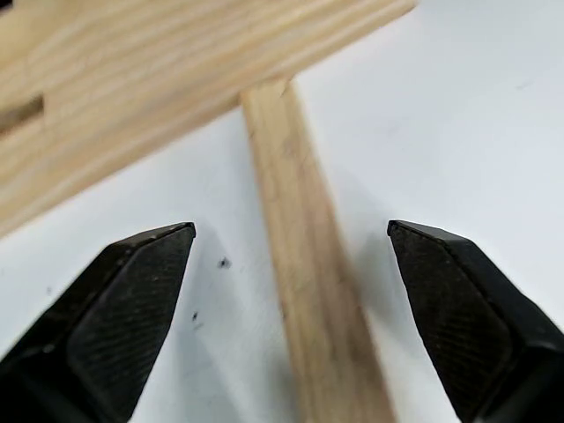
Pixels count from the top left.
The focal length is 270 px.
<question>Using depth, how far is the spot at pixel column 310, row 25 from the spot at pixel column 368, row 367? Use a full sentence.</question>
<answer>The 3D distance between the spot at pixel column 310, row 25 and the spot at pixel column 368, row 367 comes to 15.3 cm.</answer>
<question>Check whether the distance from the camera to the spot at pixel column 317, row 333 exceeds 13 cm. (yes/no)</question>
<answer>no</answer>
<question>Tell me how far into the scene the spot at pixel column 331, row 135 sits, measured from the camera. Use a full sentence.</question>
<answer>The image puts the spot at pixel column 331, row 135 at a depth of 12.4 cm.</answer>
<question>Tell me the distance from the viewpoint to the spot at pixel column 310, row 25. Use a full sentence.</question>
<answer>The distance between the camera and the spot at pixel column 310, row 25 comes out to 13.4 cm.</answer>
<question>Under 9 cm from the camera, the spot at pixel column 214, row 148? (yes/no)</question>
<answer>no</answer>
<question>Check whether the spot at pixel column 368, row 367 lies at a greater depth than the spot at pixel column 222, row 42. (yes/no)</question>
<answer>no</answer>
